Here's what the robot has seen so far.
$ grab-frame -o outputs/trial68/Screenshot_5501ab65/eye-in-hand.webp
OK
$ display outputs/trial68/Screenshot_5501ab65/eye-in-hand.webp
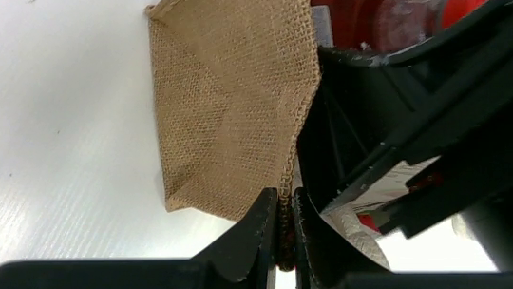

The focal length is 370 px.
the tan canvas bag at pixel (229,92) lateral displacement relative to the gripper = left 2.8 cm
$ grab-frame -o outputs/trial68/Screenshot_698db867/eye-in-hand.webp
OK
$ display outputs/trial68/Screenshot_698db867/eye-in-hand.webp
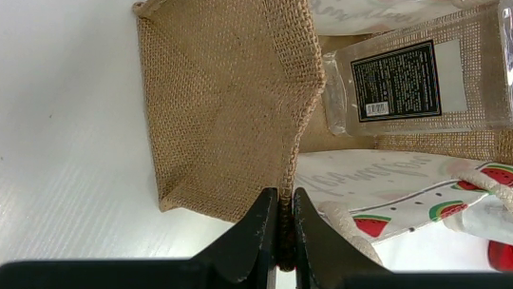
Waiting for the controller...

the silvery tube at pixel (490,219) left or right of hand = right
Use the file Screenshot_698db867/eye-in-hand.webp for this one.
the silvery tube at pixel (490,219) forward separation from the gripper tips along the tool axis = 12.1 cm
